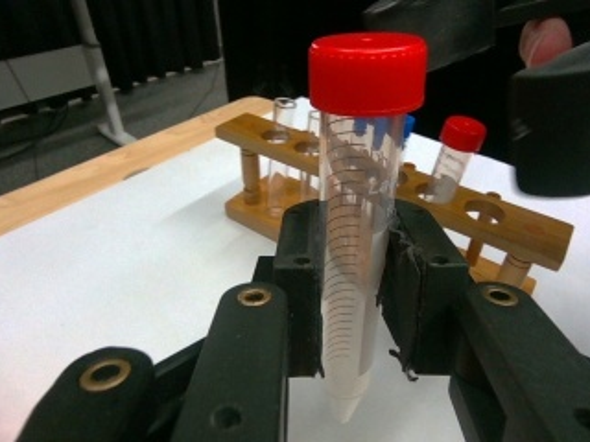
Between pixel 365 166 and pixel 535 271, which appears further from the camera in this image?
pixel 535 271

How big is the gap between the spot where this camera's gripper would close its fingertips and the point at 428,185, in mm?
140

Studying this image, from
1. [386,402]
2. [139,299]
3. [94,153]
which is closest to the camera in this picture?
[386,402]

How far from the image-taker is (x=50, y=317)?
0.271m

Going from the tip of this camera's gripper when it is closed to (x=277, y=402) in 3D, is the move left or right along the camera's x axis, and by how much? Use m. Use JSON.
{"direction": "left", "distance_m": 0.018}

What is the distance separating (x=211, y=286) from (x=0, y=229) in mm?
225

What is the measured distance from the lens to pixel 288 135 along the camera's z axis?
0.952 feet

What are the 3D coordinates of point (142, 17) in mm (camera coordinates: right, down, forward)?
(-778, -1046, 2087)

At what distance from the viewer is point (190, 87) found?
88.80 inches

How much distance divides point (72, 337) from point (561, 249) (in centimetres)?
28.8

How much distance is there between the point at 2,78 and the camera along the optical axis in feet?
4.566

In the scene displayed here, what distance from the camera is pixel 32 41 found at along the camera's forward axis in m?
1.723

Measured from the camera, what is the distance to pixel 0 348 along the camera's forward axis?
25.2 centimetres

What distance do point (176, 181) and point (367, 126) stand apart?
358 mm

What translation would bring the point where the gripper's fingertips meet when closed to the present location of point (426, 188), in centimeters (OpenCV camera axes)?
(6.3, -2.7, 12.2)

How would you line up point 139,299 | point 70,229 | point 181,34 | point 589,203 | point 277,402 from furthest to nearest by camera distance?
point 181,34
point 589,203
point 70,229
point 139,299
point 277,402

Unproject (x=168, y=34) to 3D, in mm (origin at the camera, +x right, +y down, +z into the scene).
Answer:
(-691, -1028, 2229)

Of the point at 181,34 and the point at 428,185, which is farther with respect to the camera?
the point at 181,34

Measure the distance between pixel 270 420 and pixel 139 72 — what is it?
8.047ft

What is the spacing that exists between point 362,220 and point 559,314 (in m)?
0.268

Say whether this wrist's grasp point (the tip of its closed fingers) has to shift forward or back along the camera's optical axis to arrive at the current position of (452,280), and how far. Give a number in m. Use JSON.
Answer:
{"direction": "back", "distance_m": 0.044}

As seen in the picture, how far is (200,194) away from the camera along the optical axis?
0.381m

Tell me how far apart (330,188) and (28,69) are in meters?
1.731

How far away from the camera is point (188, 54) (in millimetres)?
2385

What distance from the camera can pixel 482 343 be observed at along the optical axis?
0.197 ft

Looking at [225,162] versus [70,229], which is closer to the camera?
[70,229]

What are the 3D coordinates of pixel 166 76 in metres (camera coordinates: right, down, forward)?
(-0.730, -0.829, 2.328)
